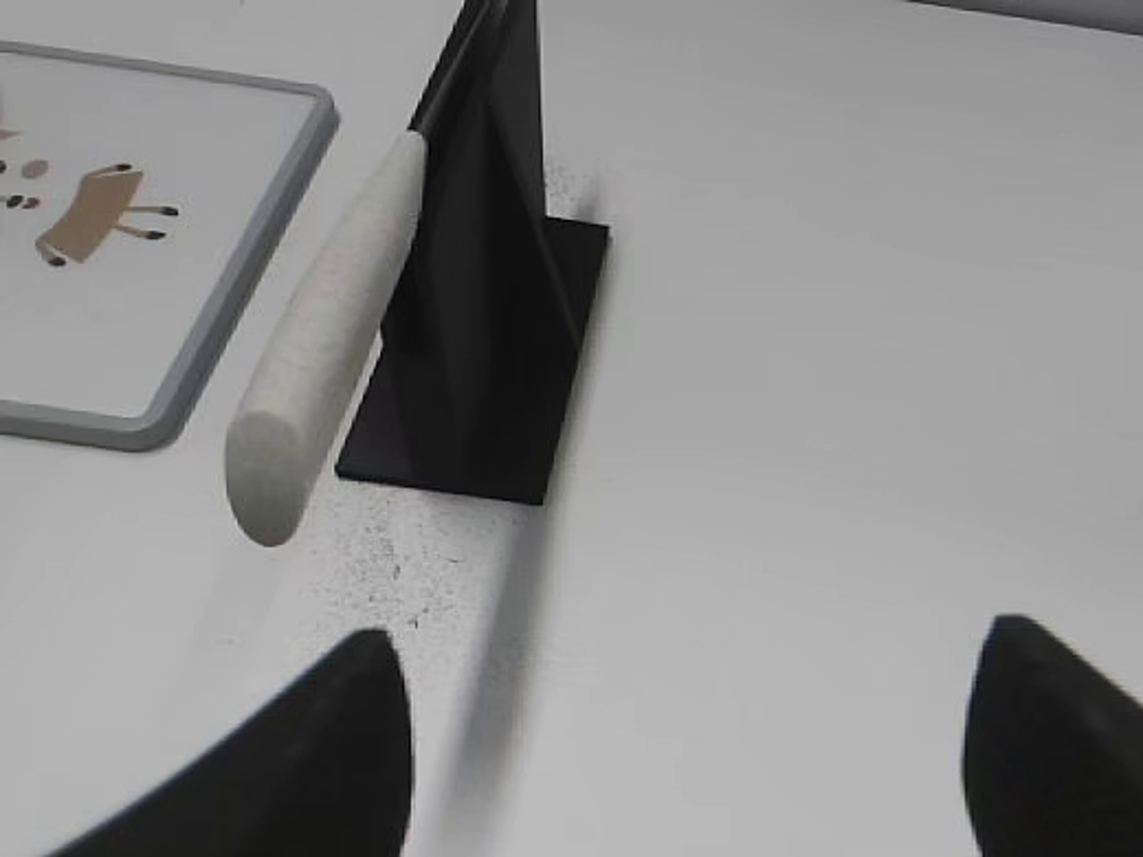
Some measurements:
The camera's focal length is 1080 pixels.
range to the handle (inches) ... 10
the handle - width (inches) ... 1
